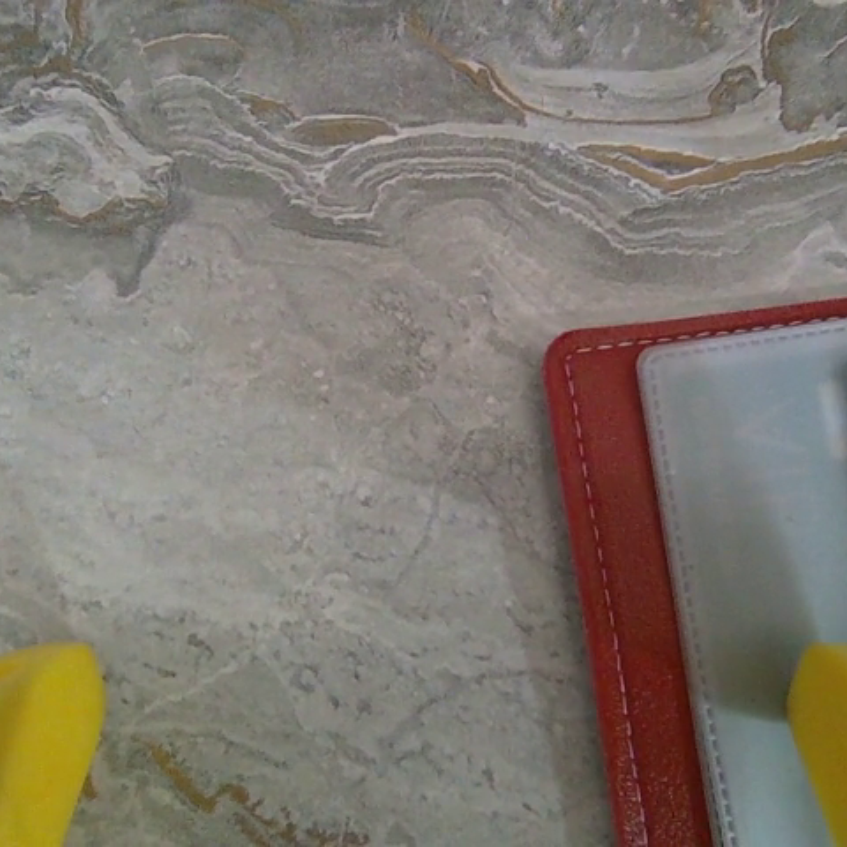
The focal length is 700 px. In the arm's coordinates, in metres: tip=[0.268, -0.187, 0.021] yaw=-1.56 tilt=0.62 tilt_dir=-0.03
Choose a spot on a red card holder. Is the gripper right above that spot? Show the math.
Red card holder: pixel (648, 740)
Going straight down, the gripper lands at: (443, 674)
Error right in the image ≈ 0.029 m
Error up in the image ≈ -0.009 m
Image right, in the arm's axes = (cos(yaw), sin(yaw)) = (cos(-1.56), sin(-1.56)) = (0.011, -1.000)
Image up, in the arm's axes = (-sin(yaw), cos(yaw)) = (1.000, 0.011)
Move = error right × image right + error up × image up = 0.029 × (0.011, -1.000) + (-0.009) × (1.000, 0.011) = (-0.009, -0.029) m
New position = tip + move = (0.268, -0.187) + (-0.009, -0.029) = (0.259, -0.216) m
Distance to move = √((-0.009)² + (-0.029)²) = 0.030 m
Lined up (within 0.02 m)? 0.030 ≥ 0.02, so no
